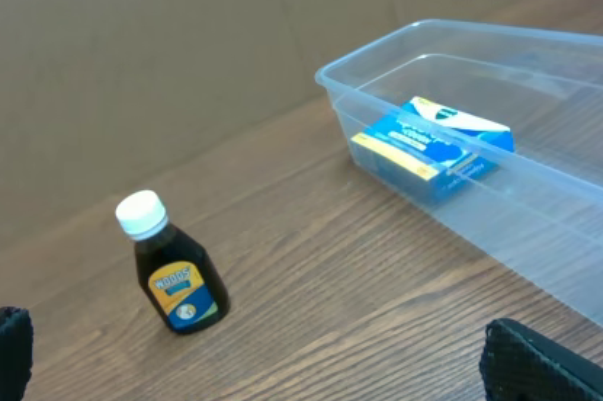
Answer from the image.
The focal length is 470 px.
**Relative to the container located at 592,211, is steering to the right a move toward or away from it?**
Toward

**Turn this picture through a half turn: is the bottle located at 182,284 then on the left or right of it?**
Right

